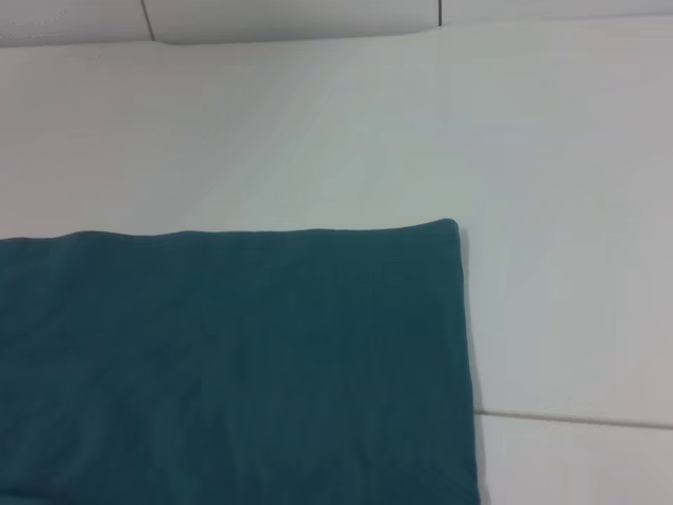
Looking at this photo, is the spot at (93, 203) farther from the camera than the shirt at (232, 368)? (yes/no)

yes

